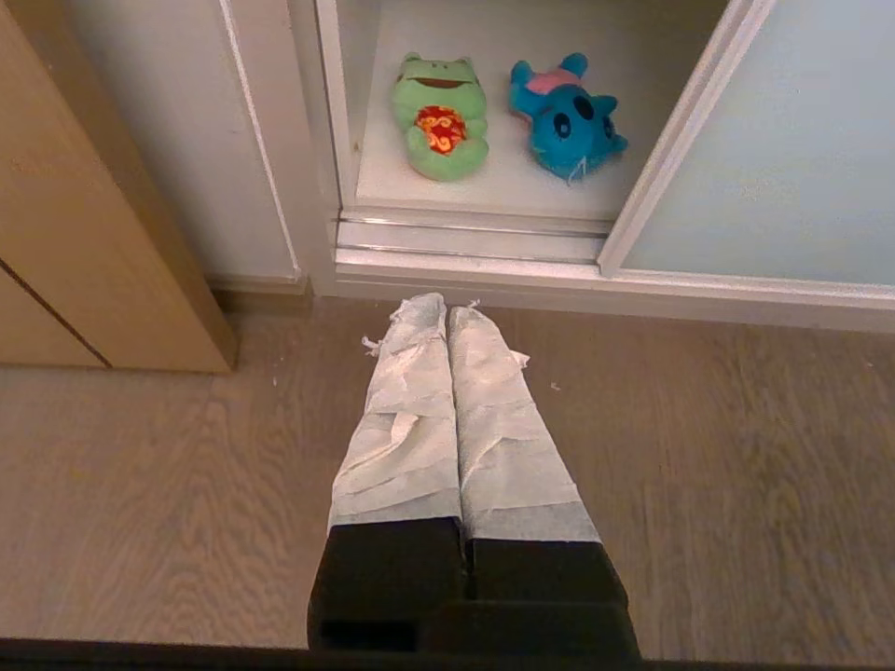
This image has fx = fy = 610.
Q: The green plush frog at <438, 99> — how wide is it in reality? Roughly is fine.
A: 12 centimetres
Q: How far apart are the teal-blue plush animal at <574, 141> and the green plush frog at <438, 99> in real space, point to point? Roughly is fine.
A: 18 centimetres
